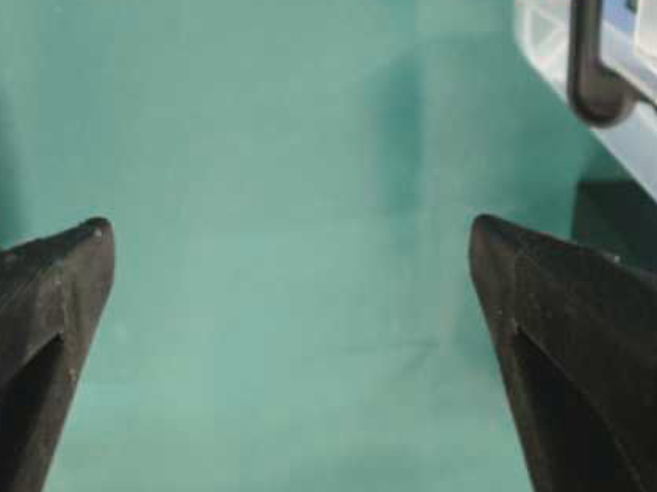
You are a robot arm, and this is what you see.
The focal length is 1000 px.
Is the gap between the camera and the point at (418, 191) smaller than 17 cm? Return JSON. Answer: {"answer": false}
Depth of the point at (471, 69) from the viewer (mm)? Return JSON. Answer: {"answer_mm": 400}
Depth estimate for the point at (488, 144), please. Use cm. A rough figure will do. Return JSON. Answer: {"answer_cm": 42}
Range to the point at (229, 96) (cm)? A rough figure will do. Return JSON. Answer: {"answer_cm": 39}
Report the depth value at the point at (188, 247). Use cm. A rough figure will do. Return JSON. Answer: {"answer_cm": 42}
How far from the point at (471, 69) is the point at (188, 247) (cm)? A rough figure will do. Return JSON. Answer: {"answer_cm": 14}
